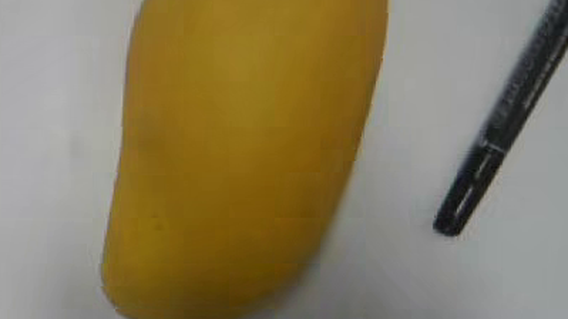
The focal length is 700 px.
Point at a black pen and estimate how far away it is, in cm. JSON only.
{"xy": [524, 81], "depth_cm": 20.4}
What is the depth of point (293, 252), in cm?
17.6
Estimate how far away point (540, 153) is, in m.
0.21
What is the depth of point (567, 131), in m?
0.21
